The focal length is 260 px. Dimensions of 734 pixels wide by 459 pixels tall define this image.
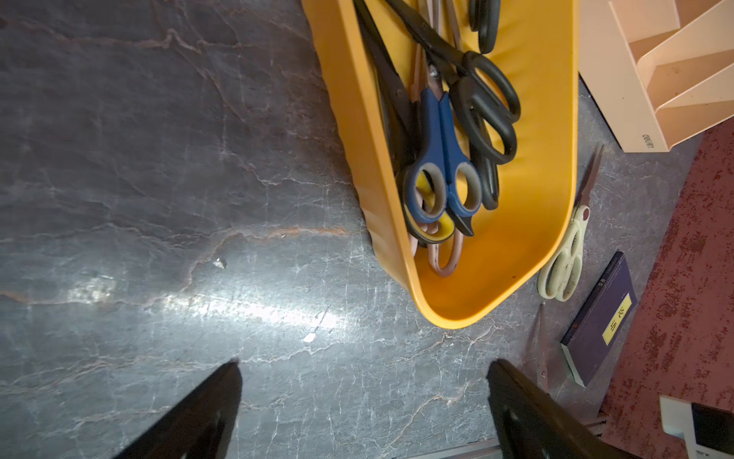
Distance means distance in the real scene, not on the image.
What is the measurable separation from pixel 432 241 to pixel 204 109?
5.94 inches

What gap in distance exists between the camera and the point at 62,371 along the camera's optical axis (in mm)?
127

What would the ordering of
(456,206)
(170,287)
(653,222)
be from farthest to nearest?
(653,222) > (456,206) > (170,287)

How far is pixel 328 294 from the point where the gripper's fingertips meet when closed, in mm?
97

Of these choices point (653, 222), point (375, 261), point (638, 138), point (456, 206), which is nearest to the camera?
point (456, 206)

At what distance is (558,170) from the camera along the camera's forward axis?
19.9cm

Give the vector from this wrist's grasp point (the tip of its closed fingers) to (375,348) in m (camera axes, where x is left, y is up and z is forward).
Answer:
(-0.010, -0.046, 0.125)

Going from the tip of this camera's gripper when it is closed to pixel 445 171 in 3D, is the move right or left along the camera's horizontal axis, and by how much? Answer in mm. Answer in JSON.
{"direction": "right", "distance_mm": 53}

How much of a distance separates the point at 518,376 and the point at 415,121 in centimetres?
13.8

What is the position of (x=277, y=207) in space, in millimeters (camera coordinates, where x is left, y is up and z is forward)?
(54, 12, 160)

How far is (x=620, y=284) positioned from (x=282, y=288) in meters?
0.558

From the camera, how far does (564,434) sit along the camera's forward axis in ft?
0.202

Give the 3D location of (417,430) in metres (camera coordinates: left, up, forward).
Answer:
(-0.055, -0.197, 0.267)

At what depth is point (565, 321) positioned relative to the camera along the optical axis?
0.389m

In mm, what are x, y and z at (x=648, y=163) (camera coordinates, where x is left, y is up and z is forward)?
(-471, 99, 424)

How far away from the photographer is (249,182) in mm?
151

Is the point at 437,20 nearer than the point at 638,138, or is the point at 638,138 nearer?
the point at 437,20

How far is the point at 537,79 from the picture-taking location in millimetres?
188

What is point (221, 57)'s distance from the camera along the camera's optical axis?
0.133 m

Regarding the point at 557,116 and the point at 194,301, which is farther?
the point at 557,116

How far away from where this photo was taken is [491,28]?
0.576 ft

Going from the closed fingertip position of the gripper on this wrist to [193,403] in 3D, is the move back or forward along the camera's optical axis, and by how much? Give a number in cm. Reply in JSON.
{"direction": "back", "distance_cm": 2.3}

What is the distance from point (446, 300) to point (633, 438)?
0.721 meters

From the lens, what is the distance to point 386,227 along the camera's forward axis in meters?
0.139

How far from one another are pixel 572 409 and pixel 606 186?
38.2cm

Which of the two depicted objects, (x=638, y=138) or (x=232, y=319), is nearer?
(x=232, y=319)

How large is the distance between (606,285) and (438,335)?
35.7 centimetres
